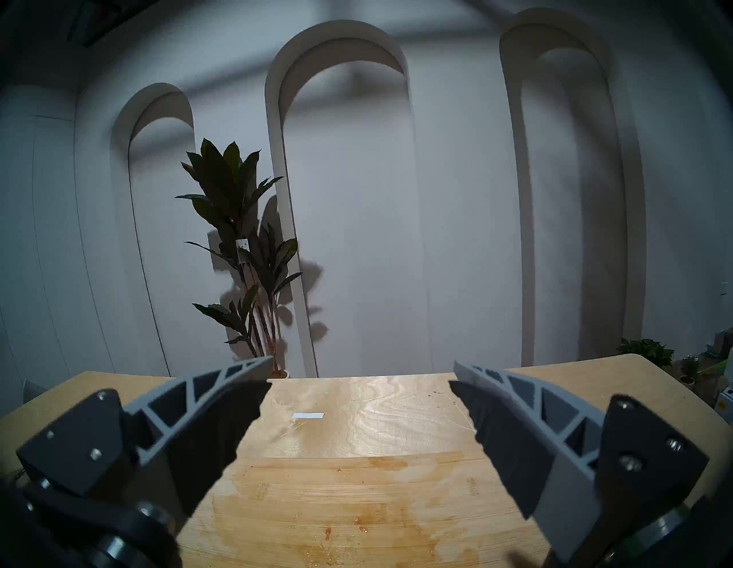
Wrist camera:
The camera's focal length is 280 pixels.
Q1. What's the depth of the stained wooden cutting board at pixel 356,496 in this frame? Tell me briefly.
A1. Depth: 22 centimeters.

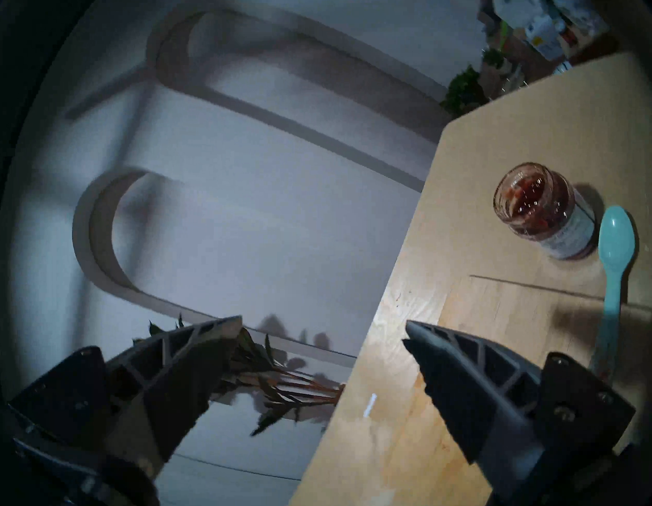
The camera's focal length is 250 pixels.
Q2. What's the depth of the open jam jar at pixel 546,213 in this frame? Tell me briefly.
A2. Depth: 16 centimeters.

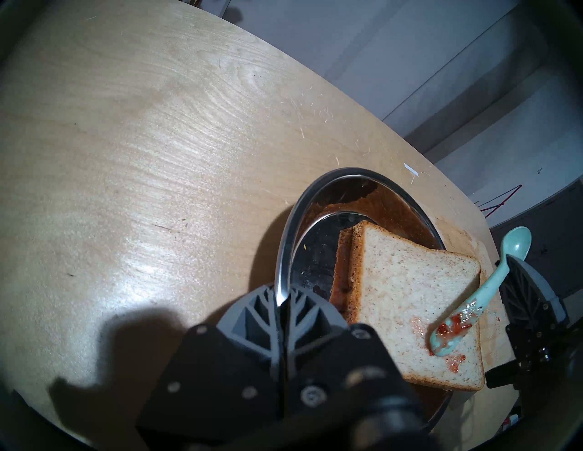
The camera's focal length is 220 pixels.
Q3. What's the depth of the metal plate at pixel 286,252 in this frame? Tell me briefly.
A3. Depth: 12 centimeters.

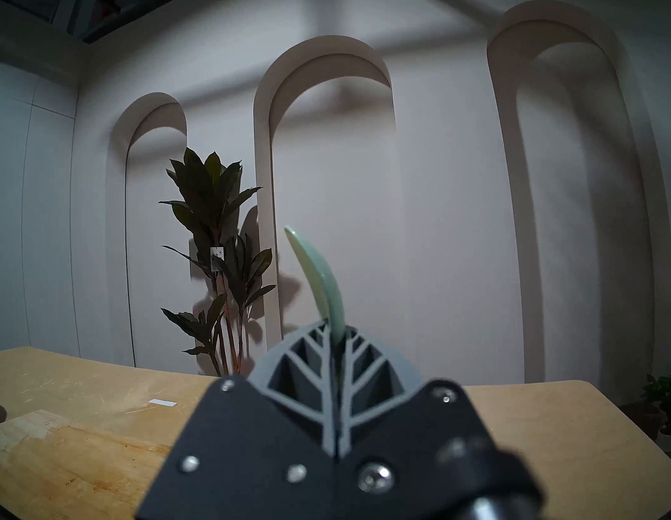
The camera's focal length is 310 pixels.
Q4. What's the depth of the spot at pixel 631,179 in this frame? Tell me briefly.
A4. Depth: 132 centimeters.

